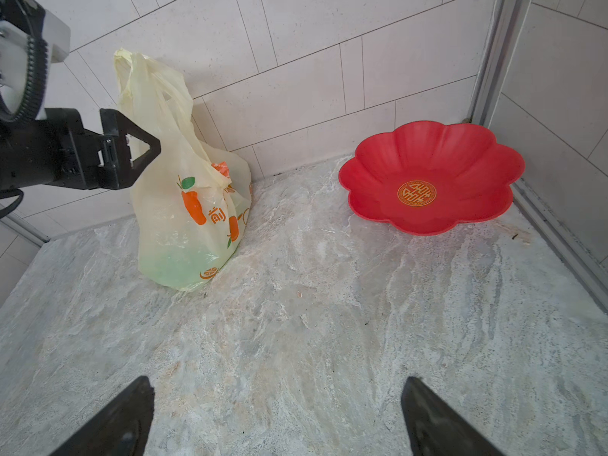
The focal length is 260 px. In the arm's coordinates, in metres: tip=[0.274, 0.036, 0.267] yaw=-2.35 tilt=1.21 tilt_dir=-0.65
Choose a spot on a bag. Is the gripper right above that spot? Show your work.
Bag: pixel (190, 193)
Spot straight below the gripper: (351, 451)
Gap right in the picture: about -0.197 m
Gap up in the picture: about 0.314 m
Picture right, in the arm's axes = (cos(yaw), sin(yaw)) = (cos(-2.35), sin(-2.35)) = (-0.703, -0.711)
Picture up, in the arm's axes = (-sin(yaw), cos(yaw)) = (0.711, -0.703)
Move = gap right * picture right + gap up * picture up = -0.197 * (-0.703, -0.711) + 0.314 * (0.711, -0.703) = (0.362, -0.081) m
Goal = tip + move = (0.274, 0.036) + (0.362, -0.081) = (0.636, -0.045) m
Length of the move = sqrt(0.362^2 + (-0.081)^2) = 0.371 m
Lined up (within 0.02 m)? 0.371 >= 0.02, so no
